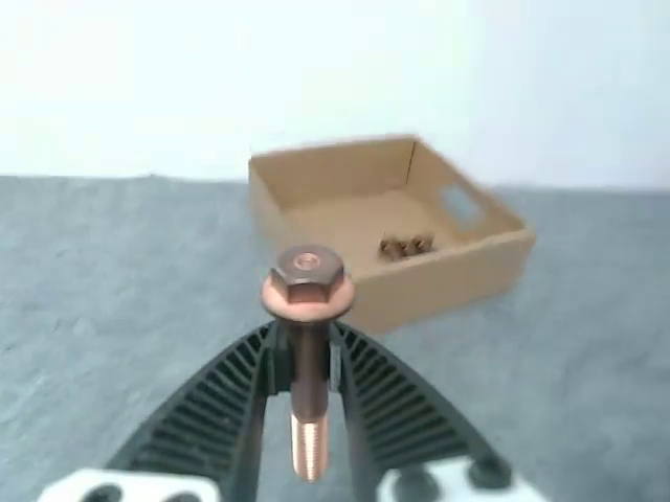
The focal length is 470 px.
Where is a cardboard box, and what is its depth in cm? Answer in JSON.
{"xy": [340, 196], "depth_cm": 51.4}
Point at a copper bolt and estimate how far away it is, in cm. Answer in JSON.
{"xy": [308, 290], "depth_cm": 10.2}
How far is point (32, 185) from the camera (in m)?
0.48
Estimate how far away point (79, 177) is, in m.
0.50
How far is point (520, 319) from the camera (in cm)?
40.2
